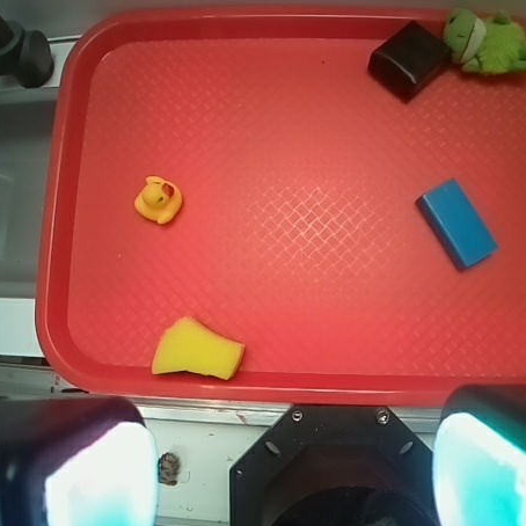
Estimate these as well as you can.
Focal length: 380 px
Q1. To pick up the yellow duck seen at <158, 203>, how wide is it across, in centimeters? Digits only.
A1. 2.9

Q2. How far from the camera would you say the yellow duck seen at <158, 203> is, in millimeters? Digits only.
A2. 272

